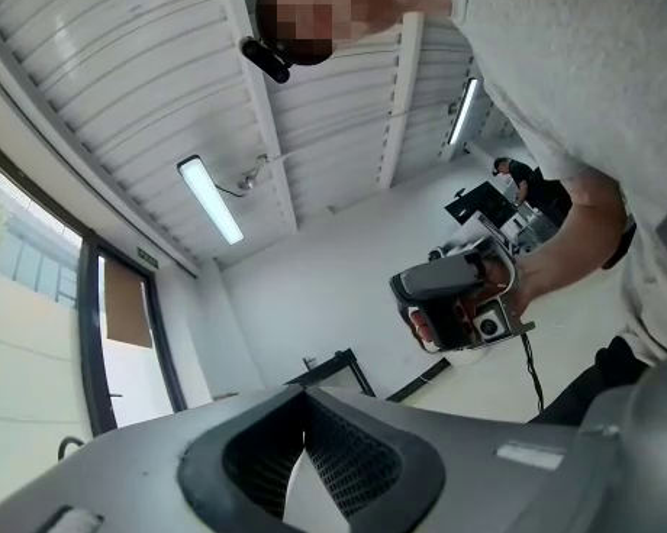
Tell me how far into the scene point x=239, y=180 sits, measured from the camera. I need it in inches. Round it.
~76 inches
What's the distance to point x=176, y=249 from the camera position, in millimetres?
~2199 millimetres
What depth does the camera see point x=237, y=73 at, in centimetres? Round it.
~138 centimetres
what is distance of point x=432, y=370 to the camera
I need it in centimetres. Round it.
~247 centimetres
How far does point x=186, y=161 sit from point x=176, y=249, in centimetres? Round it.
~132 centimetres
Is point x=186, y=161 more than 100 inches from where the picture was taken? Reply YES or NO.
NO
